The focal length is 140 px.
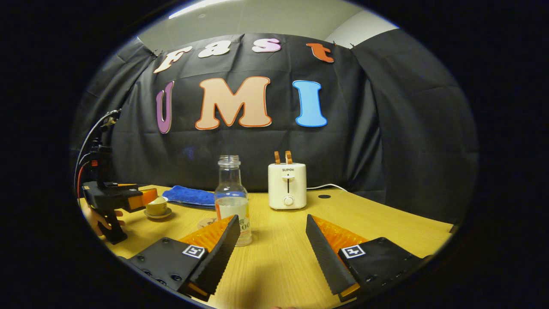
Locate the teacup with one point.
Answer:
(156, 207)

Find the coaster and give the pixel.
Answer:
[206,223]

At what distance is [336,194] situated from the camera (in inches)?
22.81

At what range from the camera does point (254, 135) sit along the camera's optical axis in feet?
2.112

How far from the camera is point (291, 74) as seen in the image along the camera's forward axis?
2.124 feet

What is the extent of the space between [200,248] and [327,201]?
52.7 centimetres

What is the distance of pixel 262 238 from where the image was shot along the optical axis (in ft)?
0.861

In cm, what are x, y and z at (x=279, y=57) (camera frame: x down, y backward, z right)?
(-71.5, -64.1, 3.0)

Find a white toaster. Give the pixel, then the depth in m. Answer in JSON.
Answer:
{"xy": [287, 184], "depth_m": 0.432}

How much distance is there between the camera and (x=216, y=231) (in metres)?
0.099

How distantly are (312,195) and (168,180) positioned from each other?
808mm

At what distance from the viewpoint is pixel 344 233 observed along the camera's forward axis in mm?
92

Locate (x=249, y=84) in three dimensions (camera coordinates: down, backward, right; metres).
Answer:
(-0.438, -0.616, -0.135)

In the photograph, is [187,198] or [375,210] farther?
[187,198]

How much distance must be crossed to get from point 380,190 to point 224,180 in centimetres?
83.7

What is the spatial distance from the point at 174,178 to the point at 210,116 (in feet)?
1.489

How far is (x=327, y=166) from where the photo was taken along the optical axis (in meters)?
0.676

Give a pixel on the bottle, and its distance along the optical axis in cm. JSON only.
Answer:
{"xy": [231, 193], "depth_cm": 22.0}

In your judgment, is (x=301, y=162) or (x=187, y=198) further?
(x=301, y=162)

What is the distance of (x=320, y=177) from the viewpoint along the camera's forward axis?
682mm

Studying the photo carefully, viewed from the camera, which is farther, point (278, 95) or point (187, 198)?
point (278, 95)
